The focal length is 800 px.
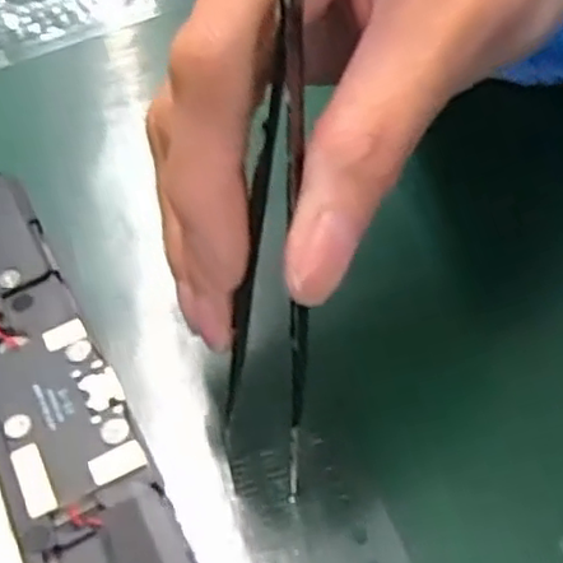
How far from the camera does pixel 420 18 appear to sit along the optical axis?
0.134 meters

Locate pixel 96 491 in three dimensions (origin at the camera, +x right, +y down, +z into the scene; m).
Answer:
(-0.031, 0.035, 0.133)

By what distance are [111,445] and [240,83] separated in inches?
2.55

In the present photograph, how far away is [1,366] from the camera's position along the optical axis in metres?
0.151

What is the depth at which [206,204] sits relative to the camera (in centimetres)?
13.1

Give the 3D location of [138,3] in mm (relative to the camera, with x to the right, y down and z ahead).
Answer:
(-56, -109, 309)

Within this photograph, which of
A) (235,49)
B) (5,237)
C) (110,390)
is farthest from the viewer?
(5,237)

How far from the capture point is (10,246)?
0.561 ft

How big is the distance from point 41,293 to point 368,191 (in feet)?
0.235

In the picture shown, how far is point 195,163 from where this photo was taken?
0.129 metres

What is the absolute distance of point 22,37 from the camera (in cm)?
28.7

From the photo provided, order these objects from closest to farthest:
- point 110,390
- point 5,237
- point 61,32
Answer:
point 110,390 → point 5,237 → point 61,32

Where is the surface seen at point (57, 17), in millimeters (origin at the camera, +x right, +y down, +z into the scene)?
(-85, -100, 295)

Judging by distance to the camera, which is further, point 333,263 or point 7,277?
point 7,277

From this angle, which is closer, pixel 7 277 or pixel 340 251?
pixel 340 251

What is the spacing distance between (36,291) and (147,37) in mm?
154

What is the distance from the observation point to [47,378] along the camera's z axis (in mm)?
148

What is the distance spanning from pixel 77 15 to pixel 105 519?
0.225 m

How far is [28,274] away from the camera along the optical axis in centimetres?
16.5

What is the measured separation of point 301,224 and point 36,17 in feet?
0.673

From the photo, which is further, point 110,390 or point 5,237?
point 5,237

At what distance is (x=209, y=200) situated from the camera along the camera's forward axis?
0.430 ft
